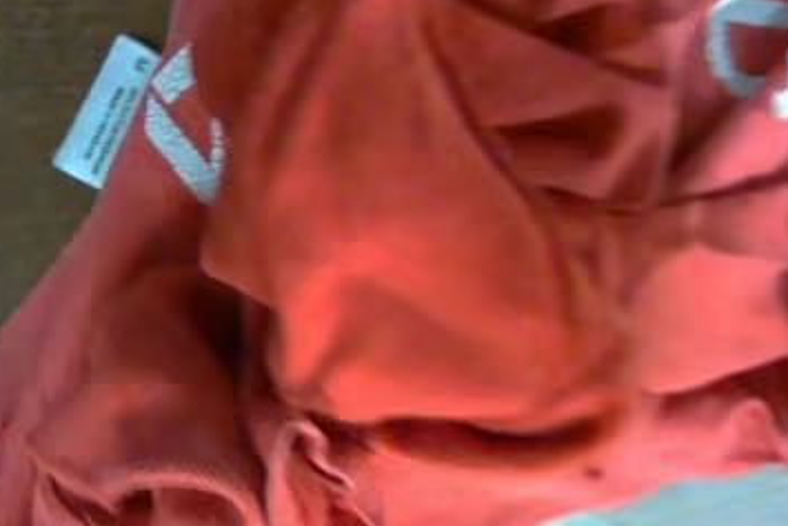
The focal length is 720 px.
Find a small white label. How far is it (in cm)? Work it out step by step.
Pixel: (87, 154)
Endpoints: (74, 177), (141, 42)
Size in the image = sqrt((141 - 74)**2 + (177 - 42)**2) = 151 px
True size ~ 3.4 cm
Distance from the camera = focal length * true size / size in the image = 720 * 3.4 / 151 = 16.2 cm
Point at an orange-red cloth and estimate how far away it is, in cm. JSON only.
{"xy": [633, 236], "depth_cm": 16.8}
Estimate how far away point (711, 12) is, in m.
0.203
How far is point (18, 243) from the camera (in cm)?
16.6
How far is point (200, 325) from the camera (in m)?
0.146
